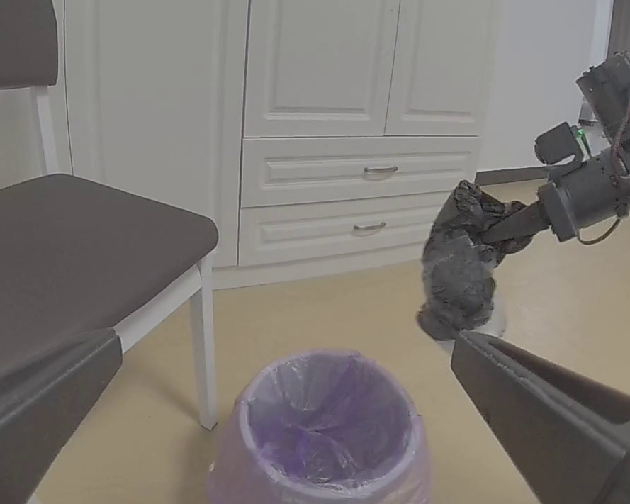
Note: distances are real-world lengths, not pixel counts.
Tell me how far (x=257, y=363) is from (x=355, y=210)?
502 mm

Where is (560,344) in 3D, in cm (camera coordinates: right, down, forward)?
(68.5, 28.8, 95.1)

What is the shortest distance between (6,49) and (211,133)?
0.471 meters

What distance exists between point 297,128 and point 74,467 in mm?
855

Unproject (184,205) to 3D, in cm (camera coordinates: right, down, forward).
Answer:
(-31.8, -10.5, 86.0)

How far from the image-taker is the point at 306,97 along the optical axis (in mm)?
832

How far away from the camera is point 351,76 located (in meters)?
0.845

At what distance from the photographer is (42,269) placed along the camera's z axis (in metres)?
0.328

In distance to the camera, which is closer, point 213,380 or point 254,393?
point 254,393

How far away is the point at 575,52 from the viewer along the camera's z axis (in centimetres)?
186.6

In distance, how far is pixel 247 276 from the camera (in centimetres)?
105.0

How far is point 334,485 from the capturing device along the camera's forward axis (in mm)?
387

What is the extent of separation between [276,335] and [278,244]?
0.252 m

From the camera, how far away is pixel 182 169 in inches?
31.90

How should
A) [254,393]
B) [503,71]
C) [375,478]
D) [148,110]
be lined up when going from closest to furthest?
[375,478] < [254,393] < [148,110] < [503,71]

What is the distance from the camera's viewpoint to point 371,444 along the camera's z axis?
20.58 inches

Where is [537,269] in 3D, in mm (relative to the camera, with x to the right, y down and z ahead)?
(834, 97, 1300)

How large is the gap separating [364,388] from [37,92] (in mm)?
717

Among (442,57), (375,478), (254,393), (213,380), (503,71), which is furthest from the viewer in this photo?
(503,71)

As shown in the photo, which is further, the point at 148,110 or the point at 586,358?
the point at 586,358

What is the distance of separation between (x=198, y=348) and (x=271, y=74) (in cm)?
60.1

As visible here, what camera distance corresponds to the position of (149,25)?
61.1cm

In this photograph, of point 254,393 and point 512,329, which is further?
point 512,329
